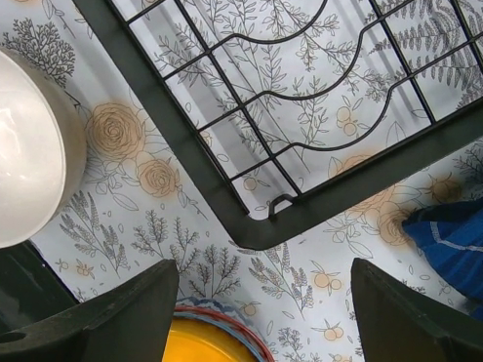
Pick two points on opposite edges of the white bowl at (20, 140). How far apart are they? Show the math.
True size ≈ 9.9 cm
Opposite edges: (20, 58), (20, 242)
Size in pixels = 242 - 58 = 184 px
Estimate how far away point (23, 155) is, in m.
0.255
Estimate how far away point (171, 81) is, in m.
0.246
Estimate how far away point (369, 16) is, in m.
0.229
